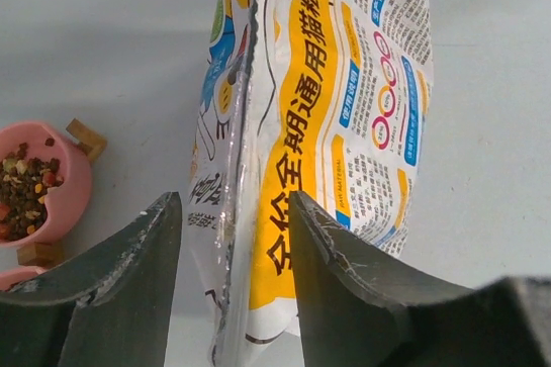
Should the hand be moved left or right to match up with the kibble at <12, 209>?
Options: right | left
left
Need depth of the kibble at <12, 209> from the camera.
Options: 0.434m | 0.101m | 0.210m
0.434m
